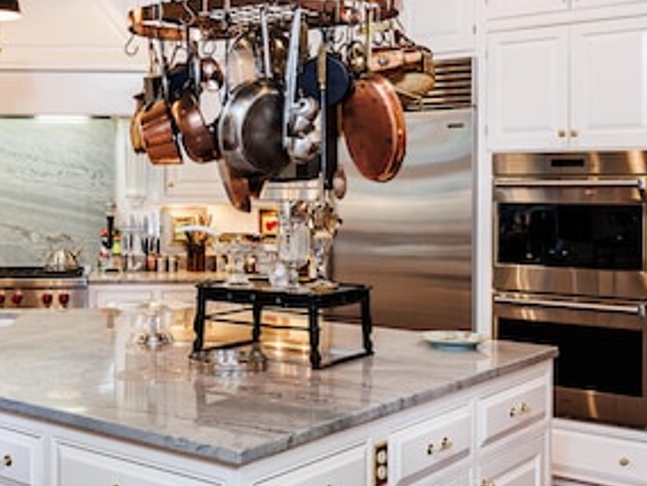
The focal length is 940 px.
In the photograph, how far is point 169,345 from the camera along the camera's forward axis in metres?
2.97

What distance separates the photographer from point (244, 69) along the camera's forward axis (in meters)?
2.57

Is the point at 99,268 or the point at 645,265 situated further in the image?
the point at 99,268

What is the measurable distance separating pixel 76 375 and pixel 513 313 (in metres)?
2.63

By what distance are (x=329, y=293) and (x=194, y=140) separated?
57 centimetres

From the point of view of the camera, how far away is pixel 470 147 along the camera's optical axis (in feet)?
15.5

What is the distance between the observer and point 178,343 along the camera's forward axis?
303cm

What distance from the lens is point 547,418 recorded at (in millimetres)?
3178

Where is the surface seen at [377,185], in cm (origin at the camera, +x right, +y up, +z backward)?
(26, 30, -487)

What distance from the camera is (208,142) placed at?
2.63m

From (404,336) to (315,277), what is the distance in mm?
650

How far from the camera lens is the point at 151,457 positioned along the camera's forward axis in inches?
79.3

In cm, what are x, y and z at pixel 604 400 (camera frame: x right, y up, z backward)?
(125, -70, -447)

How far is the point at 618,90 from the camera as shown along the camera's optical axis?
4.36m

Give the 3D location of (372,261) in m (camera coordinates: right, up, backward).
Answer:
(0.24, -0.09, -4.94)

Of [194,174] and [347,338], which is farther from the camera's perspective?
[194,174]

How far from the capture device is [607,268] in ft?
14.5

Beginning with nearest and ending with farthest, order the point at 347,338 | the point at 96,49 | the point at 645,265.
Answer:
1. the point at 347,338
2. the point at 645,265
3. the point at 96,49

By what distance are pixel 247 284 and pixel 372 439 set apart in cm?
69

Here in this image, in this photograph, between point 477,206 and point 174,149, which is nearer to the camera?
point 174,149

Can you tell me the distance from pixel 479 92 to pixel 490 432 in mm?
2277

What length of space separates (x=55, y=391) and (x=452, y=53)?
3.05m

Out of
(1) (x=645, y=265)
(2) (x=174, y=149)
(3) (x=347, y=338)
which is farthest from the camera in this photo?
(1) (x=645, y=265)
